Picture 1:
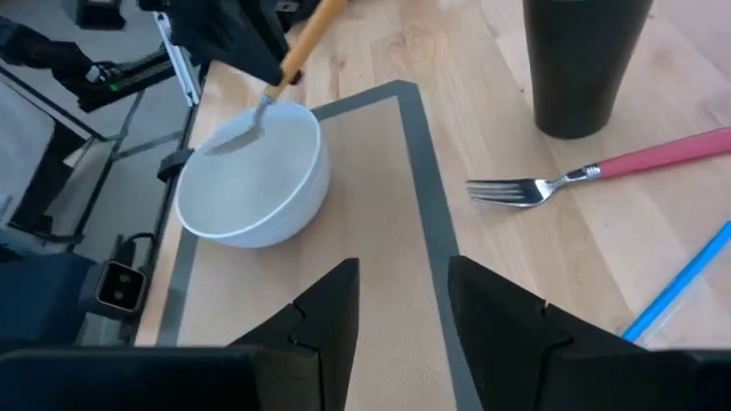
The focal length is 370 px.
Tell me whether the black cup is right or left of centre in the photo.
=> right
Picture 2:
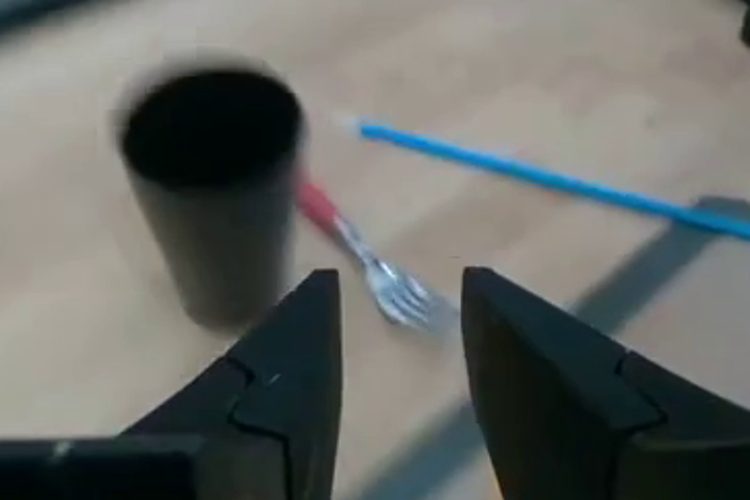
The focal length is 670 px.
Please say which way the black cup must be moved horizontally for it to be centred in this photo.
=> right
